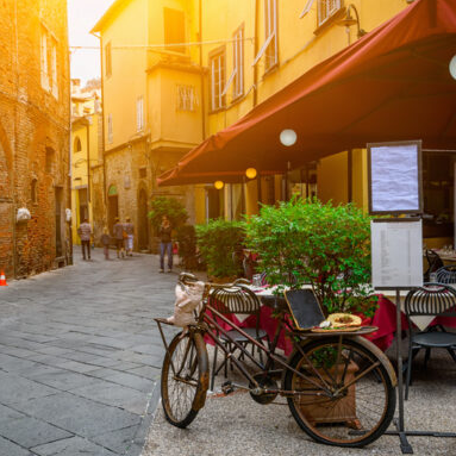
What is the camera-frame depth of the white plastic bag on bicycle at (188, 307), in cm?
363.1
